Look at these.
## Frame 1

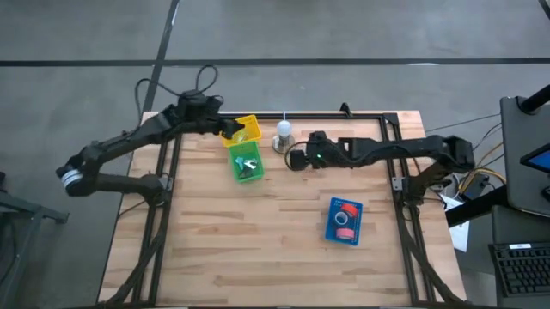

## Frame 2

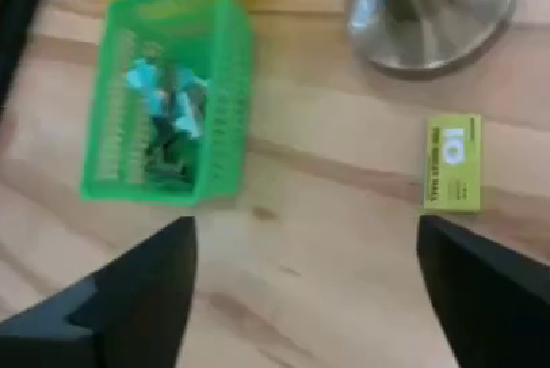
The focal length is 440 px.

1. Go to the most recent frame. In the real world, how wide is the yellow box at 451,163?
28 millimeters.
